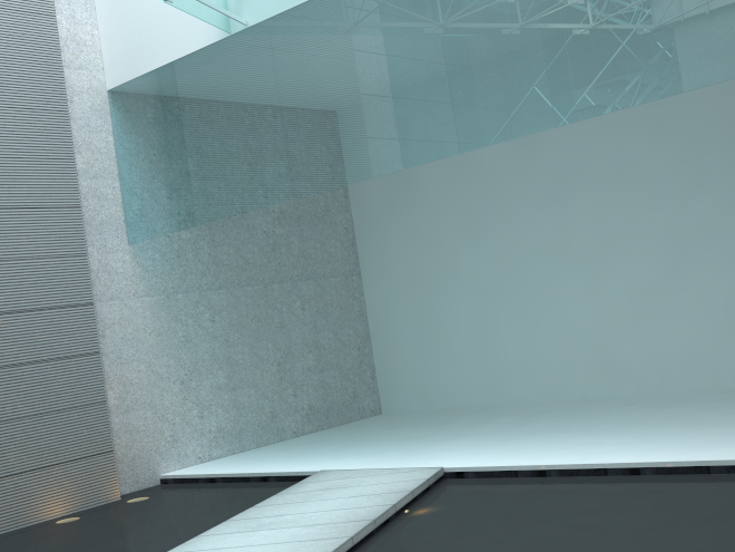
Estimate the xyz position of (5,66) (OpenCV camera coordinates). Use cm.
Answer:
(-221, -128, 615)

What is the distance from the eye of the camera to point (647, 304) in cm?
678

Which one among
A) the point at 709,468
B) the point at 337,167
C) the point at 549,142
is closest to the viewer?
the point at 709,468

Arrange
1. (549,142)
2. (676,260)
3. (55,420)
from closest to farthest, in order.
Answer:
(55,420)
(676,260)
(549,142)

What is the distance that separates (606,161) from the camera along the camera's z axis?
691 cm

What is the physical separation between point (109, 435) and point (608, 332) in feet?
11.3

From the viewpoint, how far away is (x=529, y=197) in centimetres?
736

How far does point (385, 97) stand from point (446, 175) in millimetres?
2672

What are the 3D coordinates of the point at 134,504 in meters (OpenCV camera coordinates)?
(-1.39, 1.37, 6.04)

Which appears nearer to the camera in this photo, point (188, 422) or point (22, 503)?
point (22, 503)

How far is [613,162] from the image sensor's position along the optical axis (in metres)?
6.88

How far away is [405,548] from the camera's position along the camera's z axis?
3788 millimetres

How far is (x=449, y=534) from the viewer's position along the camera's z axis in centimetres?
388

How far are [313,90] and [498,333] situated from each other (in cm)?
286

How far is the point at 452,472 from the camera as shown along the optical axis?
5112 mm

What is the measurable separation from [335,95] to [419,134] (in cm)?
64

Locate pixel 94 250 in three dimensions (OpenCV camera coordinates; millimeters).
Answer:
(-1804, -172, 6644)

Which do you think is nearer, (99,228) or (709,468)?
(709,468)

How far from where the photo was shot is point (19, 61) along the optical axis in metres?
6.22

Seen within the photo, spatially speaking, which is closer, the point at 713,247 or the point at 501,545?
the point at 501,545

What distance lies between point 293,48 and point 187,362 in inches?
99.1

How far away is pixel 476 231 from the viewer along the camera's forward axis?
25.3 feet

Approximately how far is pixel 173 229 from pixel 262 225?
4.39 feet
